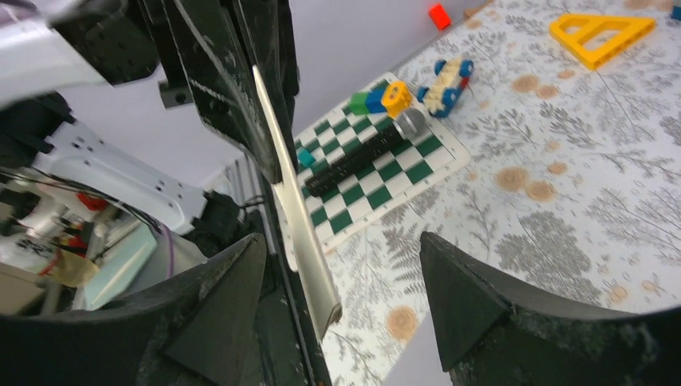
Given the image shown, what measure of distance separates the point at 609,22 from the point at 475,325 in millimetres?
632

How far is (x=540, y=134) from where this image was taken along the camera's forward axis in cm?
47.7

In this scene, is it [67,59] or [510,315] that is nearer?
[510,315]

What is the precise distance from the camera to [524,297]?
7.8 centimetres

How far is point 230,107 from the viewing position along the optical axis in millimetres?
180

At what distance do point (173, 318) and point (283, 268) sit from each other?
1.702ft

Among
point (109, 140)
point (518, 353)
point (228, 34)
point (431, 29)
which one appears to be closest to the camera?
point (518, 353)

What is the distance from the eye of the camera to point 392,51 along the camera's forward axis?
80.1cm

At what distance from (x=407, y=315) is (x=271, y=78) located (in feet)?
1.19

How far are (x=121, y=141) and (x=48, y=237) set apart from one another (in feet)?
2.58

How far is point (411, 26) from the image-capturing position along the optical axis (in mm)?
777

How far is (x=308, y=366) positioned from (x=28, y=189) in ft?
4.20

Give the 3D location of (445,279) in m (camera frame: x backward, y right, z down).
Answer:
(-0.110, 0.032, 0.026)

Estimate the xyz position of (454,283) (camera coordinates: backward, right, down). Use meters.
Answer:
(-0.101, 0.032, 0.025)

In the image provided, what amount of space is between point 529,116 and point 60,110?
61.5cm

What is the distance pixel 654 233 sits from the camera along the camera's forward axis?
0.35 metres

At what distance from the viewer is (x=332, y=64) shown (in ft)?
2.55

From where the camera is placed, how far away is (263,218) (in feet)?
2.21

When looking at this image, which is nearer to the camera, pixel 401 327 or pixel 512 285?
pixel 512 285

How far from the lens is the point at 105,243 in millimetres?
973

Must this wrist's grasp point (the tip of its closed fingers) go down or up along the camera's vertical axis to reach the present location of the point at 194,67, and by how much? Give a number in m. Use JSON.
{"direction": "up", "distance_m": 0.083}

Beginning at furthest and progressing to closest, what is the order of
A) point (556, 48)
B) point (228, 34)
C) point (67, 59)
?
point (556, 48)
point (67, 59)
point (228, 34)

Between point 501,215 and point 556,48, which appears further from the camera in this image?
point 556,48

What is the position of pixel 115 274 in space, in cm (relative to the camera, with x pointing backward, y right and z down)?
(-83.3, -55.3, 18.8)

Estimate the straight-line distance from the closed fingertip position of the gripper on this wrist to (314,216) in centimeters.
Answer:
46.0

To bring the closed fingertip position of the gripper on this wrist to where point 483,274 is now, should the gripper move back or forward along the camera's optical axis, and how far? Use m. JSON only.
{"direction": "back", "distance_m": 0.054}

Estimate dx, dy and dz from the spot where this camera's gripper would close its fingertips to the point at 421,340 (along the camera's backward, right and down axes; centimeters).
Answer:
(-25.5, 9.1, 14.9)
